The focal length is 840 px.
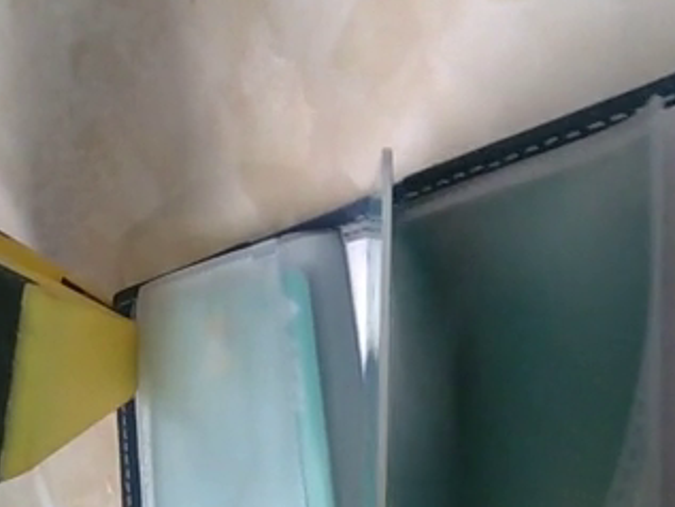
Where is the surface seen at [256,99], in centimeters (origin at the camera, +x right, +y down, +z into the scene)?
(-1.5, -2.9, 15.8)

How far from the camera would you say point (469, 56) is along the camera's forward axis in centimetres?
12.0

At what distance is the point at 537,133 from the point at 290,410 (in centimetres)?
6.1

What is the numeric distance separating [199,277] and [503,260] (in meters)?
0.07

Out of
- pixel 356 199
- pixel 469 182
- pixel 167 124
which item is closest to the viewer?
pixel 469 182

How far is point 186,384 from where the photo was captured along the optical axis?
0.535 ft

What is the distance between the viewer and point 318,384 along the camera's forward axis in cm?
13.3

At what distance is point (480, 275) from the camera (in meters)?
0.12

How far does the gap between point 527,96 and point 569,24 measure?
0.035 ft

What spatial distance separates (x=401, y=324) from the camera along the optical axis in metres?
0.13

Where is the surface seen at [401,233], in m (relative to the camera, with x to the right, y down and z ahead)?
(0.010, -0.003, 0.127)

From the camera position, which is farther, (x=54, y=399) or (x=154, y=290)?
(x=154, y=290)

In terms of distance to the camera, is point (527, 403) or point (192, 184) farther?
point (192, 184)

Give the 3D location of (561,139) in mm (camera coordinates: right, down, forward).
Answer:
(29, -14, 106)

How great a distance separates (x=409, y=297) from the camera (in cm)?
12.5

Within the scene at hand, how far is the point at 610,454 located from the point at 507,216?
0.03m

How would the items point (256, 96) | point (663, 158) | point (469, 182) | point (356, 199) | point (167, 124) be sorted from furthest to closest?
point (167, 124) > point (256, 96) > point (356, 199) > point (469, 182) > point (663, 158)

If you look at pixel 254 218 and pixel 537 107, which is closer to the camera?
pixel 537 107

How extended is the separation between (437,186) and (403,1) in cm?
3.0

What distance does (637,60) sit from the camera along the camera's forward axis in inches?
3.96

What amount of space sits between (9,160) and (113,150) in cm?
6.3

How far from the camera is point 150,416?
17.6cm

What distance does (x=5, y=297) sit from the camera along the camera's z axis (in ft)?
0.47
